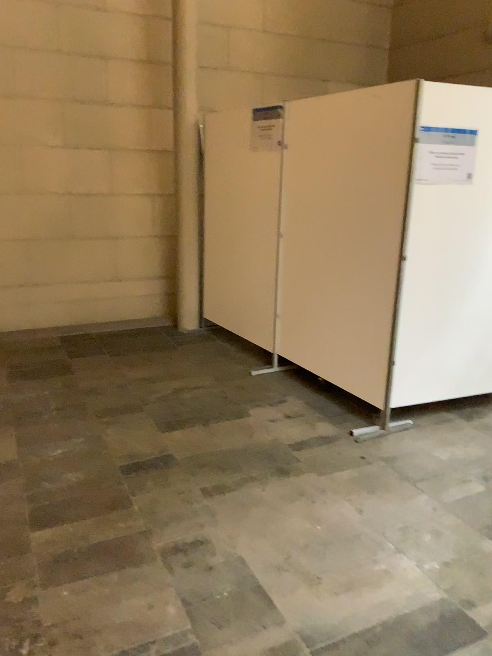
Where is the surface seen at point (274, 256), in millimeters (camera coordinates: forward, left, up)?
(4016, -200, 515)

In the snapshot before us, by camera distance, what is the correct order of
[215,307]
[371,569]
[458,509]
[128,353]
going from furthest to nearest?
[215,307] > [128,353] > [458,509] > [371,569]

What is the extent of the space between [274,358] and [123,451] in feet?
5.57

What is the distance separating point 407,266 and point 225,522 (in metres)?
1.69

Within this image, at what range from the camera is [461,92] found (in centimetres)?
288

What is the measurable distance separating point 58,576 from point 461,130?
2878 mm

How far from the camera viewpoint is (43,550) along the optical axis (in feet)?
7.13

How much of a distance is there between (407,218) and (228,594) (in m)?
2.08

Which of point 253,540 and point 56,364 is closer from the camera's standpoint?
point 253,540

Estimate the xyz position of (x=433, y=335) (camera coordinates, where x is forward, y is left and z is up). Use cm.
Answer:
(325, -111, -6)

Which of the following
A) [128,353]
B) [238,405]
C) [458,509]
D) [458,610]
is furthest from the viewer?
[128,353]

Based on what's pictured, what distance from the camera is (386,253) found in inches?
119

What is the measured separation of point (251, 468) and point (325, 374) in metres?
1.07

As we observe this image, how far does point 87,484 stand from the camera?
2.63 metres

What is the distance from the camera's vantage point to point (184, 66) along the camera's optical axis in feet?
15.0

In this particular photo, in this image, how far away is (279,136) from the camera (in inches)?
149

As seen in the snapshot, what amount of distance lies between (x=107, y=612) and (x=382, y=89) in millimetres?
2769

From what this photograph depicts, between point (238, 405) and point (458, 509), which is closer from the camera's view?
point (458, 509)

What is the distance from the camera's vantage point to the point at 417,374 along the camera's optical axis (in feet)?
10.8

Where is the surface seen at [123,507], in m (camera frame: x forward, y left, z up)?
(2.47, 0.56, -0.82)

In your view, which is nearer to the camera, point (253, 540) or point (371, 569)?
point (371, 569)

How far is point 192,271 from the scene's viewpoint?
4.91 metres

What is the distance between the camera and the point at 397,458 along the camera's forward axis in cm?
295
